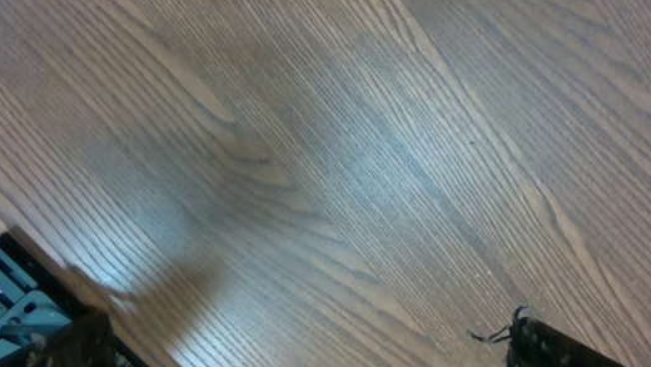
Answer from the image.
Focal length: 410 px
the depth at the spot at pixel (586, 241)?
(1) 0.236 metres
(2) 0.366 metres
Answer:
2
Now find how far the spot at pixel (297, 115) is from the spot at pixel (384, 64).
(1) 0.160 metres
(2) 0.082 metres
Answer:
2
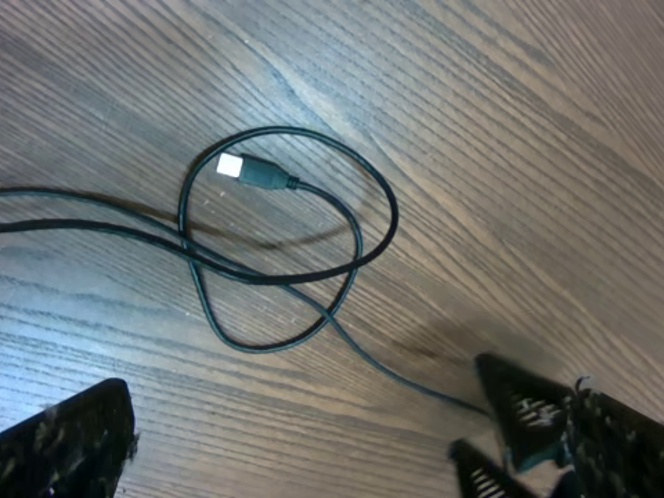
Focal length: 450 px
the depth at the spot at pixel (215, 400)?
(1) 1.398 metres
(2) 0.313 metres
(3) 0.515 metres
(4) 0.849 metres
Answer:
2
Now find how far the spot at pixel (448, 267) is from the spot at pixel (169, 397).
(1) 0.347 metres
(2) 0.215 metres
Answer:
2
